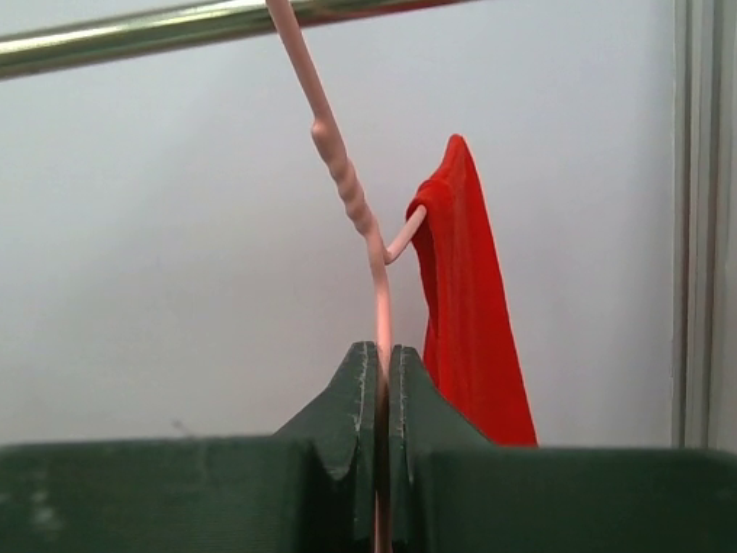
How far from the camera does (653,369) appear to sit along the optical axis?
52.8 centimetres

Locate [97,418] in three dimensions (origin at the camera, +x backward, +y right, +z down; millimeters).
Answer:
(-456, -214, 113)

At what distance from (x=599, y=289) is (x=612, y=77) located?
0.18m

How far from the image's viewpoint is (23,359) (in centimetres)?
43.7

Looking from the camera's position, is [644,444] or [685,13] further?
[644,444]

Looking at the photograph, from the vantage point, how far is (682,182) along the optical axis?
0.47 m

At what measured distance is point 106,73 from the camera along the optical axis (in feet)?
1.31

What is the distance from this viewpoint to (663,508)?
1.23 inches

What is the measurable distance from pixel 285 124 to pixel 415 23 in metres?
0.12

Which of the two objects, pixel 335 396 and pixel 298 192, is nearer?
pixel 335 396

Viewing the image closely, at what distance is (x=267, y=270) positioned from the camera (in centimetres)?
44.7

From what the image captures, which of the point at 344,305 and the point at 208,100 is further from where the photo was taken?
the point at 344,305

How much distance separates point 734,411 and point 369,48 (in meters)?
0.45

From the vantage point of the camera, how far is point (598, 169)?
468 millimetres

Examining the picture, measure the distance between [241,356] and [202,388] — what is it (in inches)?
1.63

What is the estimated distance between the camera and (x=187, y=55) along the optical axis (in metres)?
0.41

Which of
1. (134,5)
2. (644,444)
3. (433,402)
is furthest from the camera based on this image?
(644,444)

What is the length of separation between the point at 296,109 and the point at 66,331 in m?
0.24

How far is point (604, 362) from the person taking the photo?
1.692 feet

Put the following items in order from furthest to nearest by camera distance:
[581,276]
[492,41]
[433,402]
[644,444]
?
[644,444] → [581,276] → [492,41] → [433,402]

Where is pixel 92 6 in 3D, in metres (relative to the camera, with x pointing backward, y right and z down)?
(-0.390, -0.184, -0.179)

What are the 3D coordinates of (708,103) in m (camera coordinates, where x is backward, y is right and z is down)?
(-0.447, 0.275, -0.140)

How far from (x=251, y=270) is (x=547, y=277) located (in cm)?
24.8
